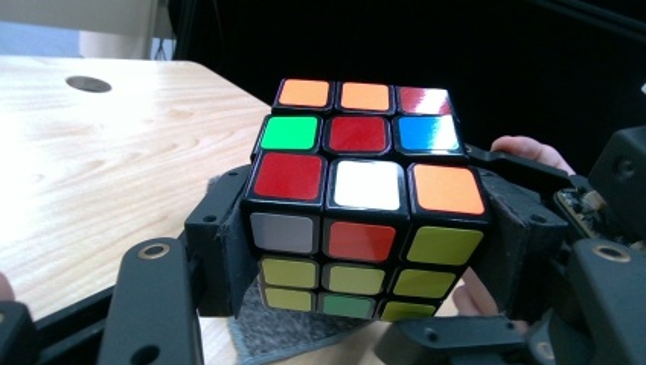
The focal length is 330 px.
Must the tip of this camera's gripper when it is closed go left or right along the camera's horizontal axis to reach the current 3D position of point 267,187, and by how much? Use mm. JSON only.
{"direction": "left", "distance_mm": 24}

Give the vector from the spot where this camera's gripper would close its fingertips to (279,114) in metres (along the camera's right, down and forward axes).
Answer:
(-0.025, -0.030, 0.000)

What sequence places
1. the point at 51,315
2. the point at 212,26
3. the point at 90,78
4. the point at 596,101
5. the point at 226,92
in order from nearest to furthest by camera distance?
the point at 51,315 < the point at 90,78 < the point at 226,92 < the point at 596,101 < the point at 212,26

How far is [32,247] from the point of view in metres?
0.216

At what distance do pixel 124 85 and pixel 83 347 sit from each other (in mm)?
483

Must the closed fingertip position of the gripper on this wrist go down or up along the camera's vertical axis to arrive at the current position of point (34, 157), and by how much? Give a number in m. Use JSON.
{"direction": "up", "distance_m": 0.028}

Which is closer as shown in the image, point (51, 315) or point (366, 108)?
point (51, 315)

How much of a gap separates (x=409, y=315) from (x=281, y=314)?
0.153m

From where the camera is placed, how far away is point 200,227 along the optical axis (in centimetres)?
7.4

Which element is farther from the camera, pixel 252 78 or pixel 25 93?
pixel 252 78

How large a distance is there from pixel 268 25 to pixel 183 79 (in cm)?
85.5

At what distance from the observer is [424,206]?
0.080 m

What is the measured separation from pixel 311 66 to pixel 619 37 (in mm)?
874

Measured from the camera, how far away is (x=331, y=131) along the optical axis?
98 millimetres

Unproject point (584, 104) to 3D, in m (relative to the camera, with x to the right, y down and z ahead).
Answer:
(0.677, -0.200, 0.841)

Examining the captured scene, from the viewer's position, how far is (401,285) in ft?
0.315

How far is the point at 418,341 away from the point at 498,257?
33mm

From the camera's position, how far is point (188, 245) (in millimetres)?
76

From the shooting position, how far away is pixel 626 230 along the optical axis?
0.132m

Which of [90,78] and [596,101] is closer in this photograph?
[90,78]

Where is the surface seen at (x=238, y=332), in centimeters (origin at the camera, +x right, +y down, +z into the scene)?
(-5.5, 10.0, 21.8)

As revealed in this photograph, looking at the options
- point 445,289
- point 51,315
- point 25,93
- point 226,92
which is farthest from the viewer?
point 226,92

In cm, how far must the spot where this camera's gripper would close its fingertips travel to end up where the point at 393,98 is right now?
3.8

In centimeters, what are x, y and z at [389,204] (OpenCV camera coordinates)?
(1.7, 0.6, 8.1)

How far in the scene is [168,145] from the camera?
37.4cm

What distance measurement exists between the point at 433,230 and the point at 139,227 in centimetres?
25.3

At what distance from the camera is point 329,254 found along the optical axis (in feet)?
0.298
